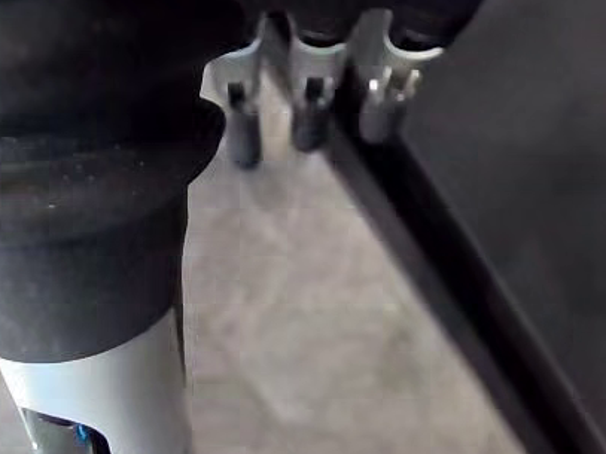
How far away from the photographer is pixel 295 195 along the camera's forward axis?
194 millimetres

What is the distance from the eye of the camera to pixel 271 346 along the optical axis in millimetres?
177

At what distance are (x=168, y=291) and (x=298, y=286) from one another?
4.81 inches

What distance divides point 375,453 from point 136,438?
0.471 ft

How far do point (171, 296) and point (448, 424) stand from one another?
0.184 metres

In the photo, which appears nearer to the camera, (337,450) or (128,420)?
(128,420)

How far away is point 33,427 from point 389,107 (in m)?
0.152

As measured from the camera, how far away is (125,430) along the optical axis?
0.234ft

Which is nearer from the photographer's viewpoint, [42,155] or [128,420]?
[42,155]

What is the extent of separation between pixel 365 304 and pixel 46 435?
0.151 meters

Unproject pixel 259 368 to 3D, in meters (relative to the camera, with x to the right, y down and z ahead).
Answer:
(-0.017, 0.055, 0.174)

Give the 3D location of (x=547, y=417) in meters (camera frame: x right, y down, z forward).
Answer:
(0.128, 0.100, 0.246)

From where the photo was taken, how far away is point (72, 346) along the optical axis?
0.197 feet

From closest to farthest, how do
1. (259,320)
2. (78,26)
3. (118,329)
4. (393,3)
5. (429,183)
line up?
(78,26)
(118,329)
(393,3)
(259,320)
(429,183)

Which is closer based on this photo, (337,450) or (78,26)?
(78,26)

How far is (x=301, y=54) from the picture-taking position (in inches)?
5.89

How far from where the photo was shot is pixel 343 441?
0.185m

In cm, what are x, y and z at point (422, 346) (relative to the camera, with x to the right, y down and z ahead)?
(5.5, 5.6, 21.5)

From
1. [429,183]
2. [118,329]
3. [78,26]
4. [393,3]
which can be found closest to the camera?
[78,26]

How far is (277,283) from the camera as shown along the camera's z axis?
18.4cm

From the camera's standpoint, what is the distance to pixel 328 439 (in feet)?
0.596

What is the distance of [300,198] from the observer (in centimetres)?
19.6
